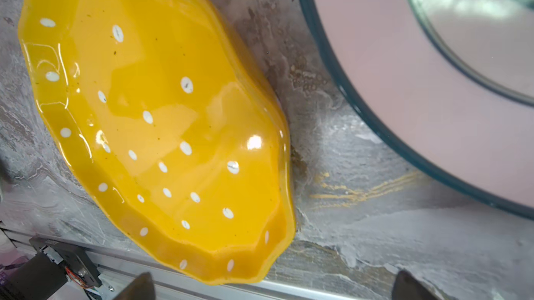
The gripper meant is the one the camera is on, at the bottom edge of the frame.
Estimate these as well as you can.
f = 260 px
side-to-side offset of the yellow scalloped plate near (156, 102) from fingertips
To line the gripper up with the yellow scalloped plate near (156, 102), it needs to move 6.5 cm to the left.
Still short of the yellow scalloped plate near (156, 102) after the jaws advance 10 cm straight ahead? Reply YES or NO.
NO.
